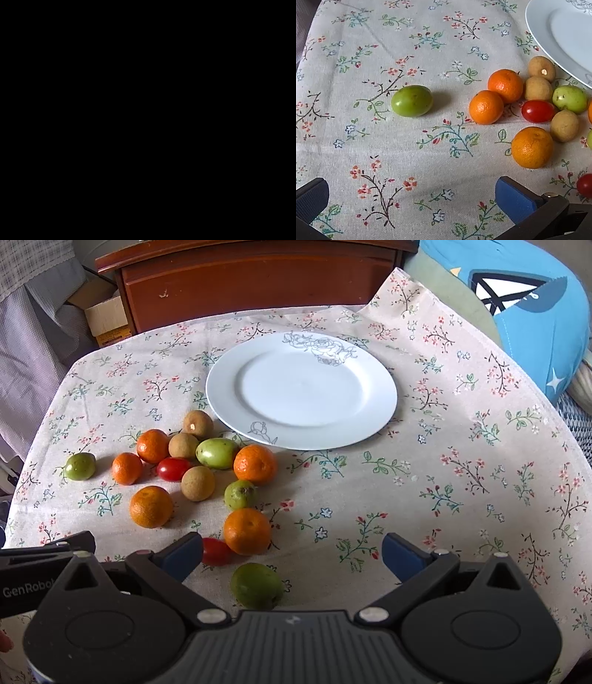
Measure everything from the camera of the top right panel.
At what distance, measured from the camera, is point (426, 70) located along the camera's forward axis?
0.840 feet

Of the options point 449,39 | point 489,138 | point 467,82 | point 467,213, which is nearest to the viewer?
point 467,213

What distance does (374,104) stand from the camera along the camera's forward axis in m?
0.232

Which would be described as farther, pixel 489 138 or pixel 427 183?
pixel 489 138

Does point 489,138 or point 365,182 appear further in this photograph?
point 489,138

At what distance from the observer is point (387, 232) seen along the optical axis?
16.9 centimetres

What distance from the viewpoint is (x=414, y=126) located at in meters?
0.220

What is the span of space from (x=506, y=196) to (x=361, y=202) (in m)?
0.112

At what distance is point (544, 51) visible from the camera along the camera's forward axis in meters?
0.273

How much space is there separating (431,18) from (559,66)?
16.4cm

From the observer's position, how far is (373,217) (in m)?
0.175

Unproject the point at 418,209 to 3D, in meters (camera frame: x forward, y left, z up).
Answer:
(0.180, 0.018, -0.065)

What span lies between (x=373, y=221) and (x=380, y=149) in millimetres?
59

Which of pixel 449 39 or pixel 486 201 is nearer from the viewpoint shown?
pixel 486 201

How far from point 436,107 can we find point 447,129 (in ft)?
0.087

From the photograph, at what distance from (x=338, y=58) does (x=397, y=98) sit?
10.9cm

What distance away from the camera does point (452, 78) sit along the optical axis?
0.250 metres

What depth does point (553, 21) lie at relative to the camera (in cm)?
29.6

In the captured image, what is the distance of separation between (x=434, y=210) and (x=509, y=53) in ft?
0.590

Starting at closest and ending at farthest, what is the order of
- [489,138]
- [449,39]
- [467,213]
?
[467,213], [489,138], [449,39]

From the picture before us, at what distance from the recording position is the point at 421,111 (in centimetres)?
21.6

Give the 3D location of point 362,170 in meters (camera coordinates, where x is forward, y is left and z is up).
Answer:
(0.196, 0.064, -0.040)

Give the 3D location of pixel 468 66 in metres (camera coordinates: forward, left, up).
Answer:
(0.259, -0.026, 0.054)
